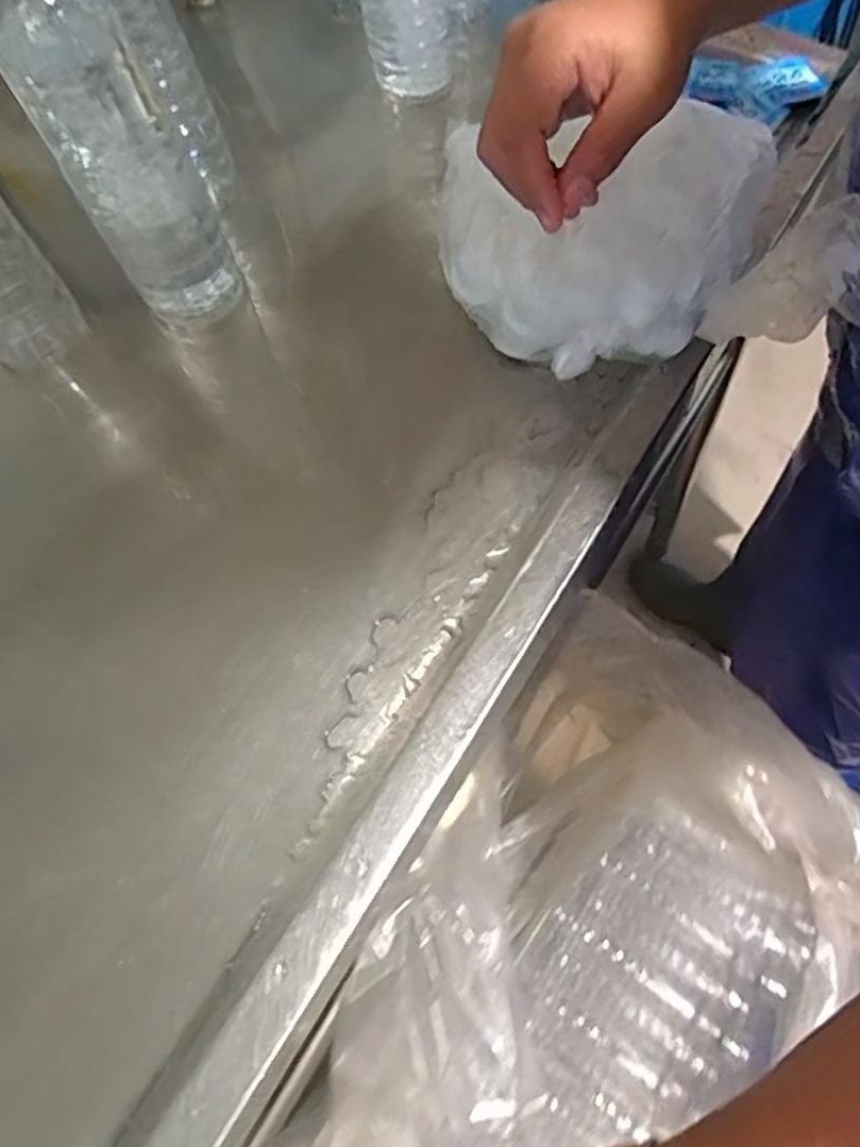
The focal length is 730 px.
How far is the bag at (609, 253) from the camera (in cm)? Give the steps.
Opposite edges: (438, 201), (764, 201)
Actual size: about 19.3 cm
Size in the image = 764 - 438 = 326 px
Depth = focal length * actual size / size in the image = 730 * 19.3 / 326 = 43.2 cm
